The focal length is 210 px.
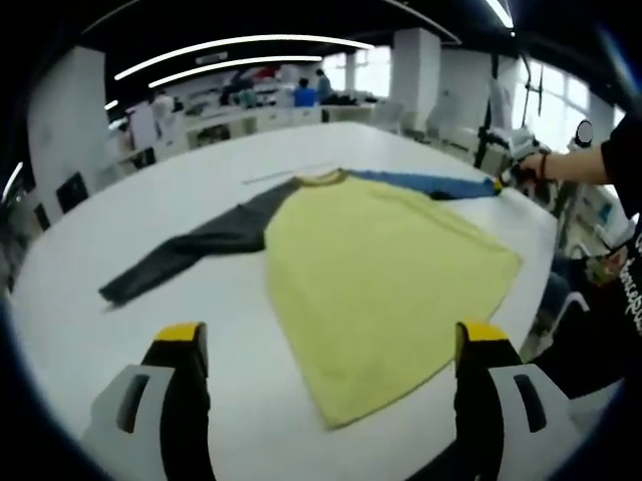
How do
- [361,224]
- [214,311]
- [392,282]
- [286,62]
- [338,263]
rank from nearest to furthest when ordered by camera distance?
[214,311] → [392,282] → [338,263] → [361,224] → [286,62]

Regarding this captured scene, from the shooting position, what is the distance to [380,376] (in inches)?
6.10

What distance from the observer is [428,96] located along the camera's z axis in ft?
10.660

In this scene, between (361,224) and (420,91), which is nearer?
(361,224)

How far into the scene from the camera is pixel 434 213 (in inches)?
14.03

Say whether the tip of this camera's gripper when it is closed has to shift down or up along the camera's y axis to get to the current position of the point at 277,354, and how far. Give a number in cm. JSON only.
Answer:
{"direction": "down", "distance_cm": 6.1}

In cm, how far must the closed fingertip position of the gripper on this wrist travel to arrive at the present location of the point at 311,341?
8.1

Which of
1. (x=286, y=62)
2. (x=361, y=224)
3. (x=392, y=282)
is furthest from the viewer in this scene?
(x=286, y=62)

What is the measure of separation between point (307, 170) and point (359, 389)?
476mm

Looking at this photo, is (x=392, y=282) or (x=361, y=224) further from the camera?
(x=361, y=224)

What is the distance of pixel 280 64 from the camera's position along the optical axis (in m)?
4.541

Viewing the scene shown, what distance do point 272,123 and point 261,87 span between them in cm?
411.4

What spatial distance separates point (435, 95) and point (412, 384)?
4.815m

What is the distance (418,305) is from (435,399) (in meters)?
0.109

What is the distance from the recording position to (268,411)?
12.8 cm

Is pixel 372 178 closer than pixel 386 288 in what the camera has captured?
No

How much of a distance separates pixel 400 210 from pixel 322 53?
265.56 inches

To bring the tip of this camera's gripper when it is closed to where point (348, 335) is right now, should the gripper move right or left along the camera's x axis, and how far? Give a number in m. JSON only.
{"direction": "right", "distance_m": 0.021}

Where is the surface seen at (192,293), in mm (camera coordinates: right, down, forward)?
(-173, 73, 223)

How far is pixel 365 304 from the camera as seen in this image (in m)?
0.219

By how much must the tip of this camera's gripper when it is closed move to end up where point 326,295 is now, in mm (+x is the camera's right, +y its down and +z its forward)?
(0, 15, 104)

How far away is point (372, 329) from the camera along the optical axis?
195 mm

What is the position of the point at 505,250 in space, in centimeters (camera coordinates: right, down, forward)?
(30.6, 2.6, 27.7)

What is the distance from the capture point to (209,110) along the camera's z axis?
4270 millimetres

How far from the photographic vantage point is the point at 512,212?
1.242 feet

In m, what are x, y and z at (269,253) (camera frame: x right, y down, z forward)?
(-0.080, 0.024, 0.278)

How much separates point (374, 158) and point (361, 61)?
578.2 centimetres
